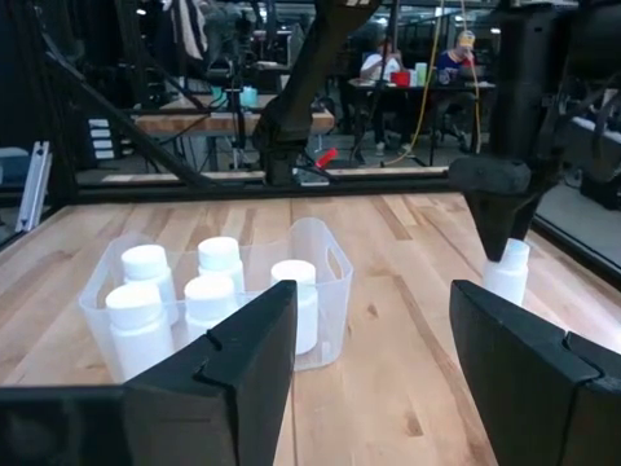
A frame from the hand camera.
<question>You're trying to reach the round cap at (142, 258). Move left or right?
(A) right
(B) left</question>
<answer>B</answer>
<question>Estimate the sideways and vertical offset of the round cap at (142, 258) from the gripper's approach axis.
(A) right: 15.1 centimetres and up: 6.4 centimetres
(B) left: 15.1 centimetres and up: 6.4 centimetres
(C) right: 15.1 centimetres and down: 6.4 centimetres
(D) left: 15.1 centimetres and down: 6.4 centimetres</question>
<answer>D</answer>
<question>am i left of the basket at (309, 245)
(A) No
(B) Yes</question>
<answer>A</answer>
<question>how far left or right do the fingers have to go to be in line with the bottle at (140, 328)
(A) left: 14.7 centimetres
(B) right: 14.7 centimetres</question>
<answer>A</answer>
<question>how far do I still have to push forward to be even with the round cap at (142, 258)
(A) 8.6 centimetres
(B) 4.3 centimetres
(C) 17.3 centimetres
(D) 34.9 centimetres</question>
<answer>C</answer>
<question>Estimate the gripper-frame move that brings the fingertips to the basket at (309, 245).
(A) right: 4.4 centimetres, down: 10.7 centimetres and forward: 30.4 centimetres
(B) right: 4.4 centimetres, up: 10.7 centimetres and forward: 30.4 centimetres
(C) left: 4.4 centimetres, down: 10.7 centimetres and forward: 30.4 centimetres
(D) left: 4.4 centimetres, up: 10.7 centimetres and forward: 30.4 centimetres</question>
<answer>C</answer>
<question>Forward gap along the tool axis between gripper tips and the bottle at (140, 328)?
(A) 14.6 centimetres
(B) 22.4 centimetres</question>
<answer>A</answer>
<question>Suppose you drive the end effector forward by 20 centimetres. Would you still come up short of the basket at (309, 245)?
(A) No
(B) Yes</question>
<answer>B</answer>
